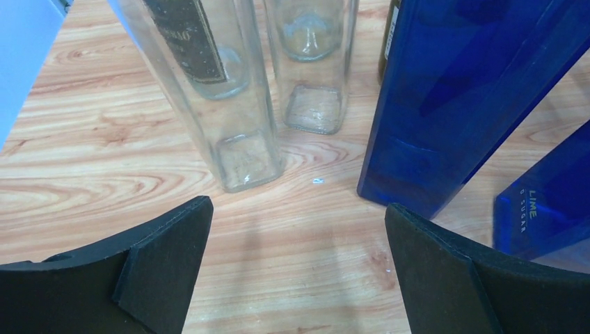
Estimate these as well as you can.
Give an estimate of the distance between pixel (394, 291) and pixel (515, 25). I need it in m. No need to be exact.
About 0.16 metres apart.
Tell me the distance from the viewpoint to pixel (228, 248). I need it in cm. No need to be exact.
Pixel (228, 248) sits about 22 centimetres away.
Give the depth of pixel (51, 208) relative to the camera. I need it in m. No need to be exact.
Depth: 0.24 metres.
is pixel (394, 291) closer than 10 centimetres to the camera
no
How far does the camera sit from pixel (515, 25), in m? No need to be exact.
Depth: 0.09 metres.
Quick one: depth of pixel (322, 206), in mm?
It's roughly 230 millimetres from the lens.
